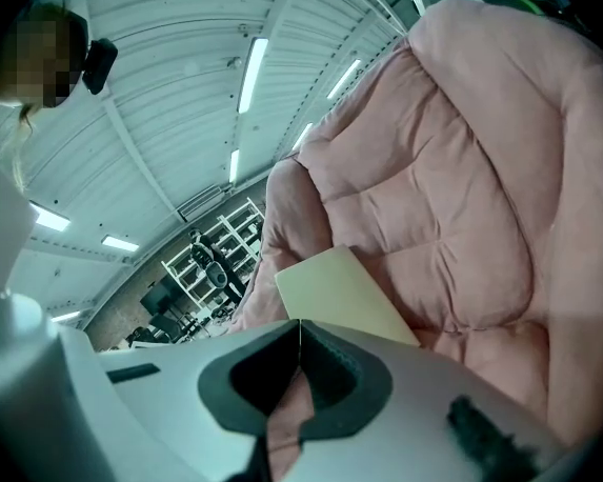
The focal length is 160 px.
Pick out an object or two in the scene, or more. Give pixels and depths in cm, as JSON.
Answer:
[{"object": "book", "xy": [340, 294], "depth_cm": 26.0}]

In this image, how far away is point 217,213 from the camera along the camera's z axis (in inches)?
176.26

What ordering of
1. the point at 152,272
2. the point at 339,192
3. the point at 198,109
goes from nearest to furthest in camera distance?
the point at 339,192, the point at 198,109, the point at 152,272

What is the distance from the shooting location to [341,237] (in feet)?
1.19

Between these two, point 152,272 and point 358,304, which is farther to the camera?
point 152,272

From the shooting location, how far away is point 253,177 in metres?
5.06

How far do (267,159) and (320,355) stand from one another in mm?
6171

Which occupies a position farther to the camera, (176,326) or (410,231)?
(176,326)

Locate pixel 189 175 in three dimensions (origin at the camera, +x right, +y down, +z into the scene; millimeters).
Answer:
(-2621, -1562, 3139)

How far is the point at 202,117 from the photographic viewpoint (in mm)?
2046

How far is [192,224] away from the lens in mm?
4239

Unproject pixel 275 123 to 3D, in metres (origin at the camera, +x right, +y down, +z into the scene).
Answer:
(-0.700, -3.178, 3.714)

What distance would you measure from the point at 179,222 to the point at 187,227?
0.34m

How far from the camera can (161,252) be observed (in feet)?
12.31

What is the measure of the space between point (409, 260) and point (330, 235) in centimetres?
19.1

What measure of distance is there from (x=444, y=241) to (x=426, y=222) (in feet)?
0.14

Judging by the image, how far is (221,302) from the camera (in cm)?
401.1

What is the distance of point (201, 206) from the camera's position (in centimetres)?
411.2
